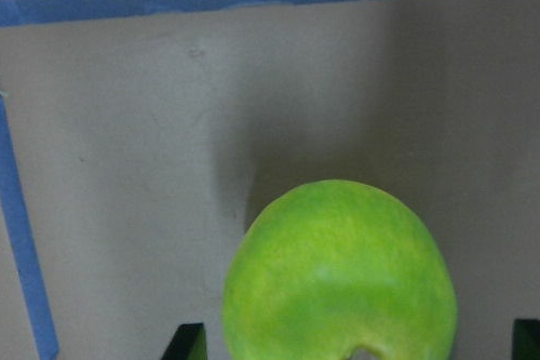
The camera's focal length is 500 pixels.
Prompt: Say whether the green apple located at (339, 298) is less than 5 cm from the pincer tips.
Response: yes

